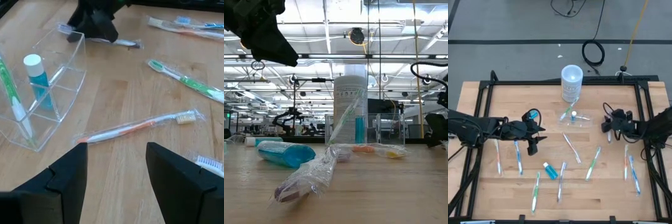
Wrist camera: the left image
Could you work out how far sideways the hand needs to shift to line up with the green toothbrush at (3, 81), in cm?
Left: 13.1 centimetres
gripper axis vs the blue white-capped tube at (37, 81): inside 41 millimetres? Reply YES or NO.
NO
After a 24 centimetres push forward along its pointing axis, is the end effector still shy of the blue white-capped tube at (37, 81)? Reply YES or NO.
NO
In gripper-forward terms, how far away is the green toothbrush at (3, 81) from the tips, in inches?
6.2 inches
